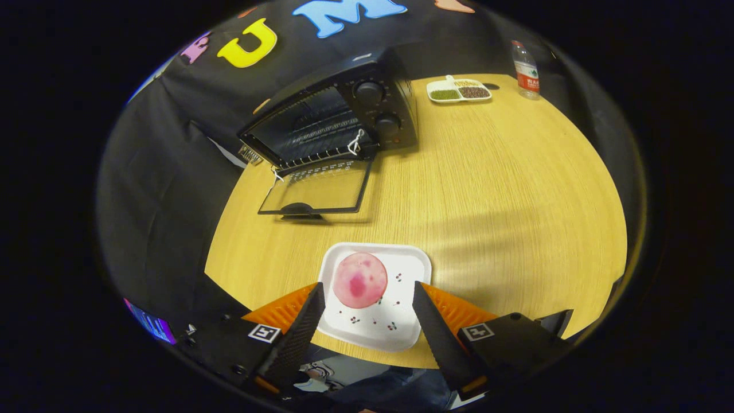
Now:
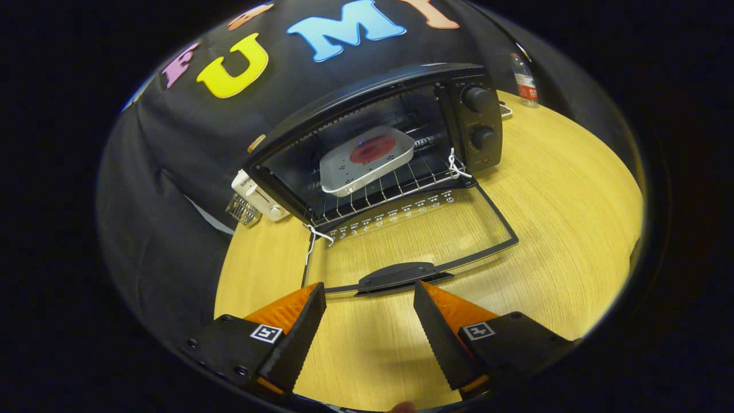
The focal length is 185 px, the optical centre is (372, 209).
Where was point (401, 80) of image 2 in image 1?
moved
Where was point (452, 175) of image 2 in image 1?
moved
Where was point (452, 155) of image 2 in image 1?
moved
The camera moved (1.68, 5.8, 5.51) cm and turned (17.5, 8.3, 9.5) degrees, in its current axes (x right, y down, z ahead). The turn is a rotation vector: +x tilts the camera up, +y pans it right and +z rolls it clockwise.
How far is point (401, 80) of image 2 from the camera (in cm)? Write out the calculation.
Same point in image 1: it moved, so can't triangulate
Depth ≈ 13.7 cm
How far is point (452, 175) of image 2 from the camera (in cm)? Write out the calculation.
Same point in image 1: it moved, so can't triangulate
Depth ≈ 21.9 cm
